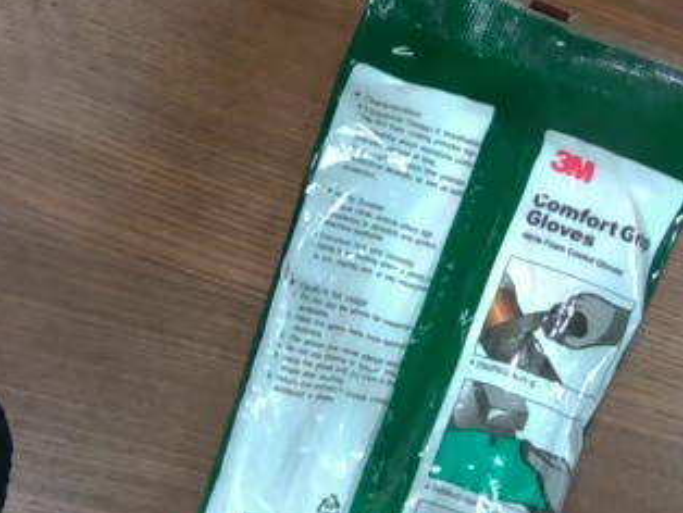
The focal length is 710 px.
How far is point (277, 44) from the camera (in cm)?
25.2
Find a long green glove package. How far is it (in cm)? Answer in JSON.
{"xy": [516, 146], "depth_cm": 24.8}
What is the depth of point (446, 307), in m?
0.249
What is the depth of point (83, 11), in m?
0.243
